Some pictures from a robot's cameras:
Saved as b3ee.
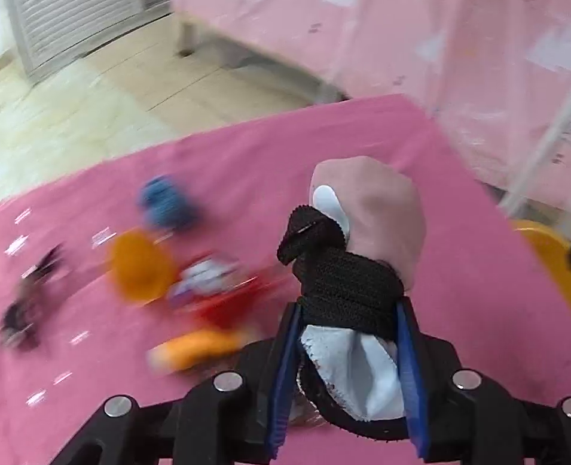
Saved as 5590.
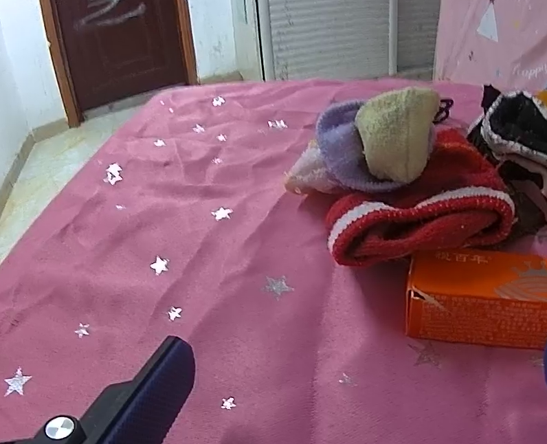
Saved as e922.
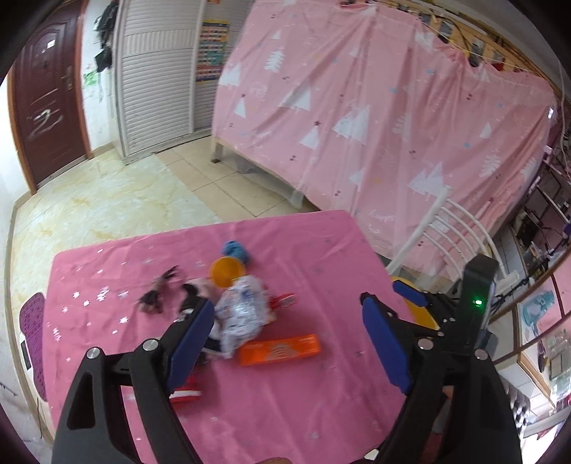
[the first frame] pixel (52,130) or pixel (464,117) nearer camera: Pixel (464,117).
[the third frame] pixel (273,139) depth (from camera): 129.0 cm.
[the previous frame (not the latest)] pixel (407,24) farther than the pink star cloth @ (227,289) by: 193.7 cm.
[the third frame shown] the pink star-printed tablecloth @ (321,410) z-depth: 19.5 cm.
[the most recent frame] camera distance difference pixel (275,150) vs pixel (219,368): 110.7 cm.
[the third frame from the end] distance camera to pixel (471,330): 21.1 cm.
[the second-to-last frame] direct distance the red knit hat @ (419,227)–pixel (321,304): 4.9 cm.
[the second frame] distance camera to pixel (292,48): 203.5 cm.
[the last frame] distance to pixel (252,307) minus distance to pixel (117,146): -129.1 cm.
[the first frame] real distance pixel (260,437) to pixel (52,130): 175.1 cm.
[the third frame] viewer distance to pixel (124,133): 133.7 cm.
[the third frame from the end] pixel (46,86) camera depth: 155.3 cm.
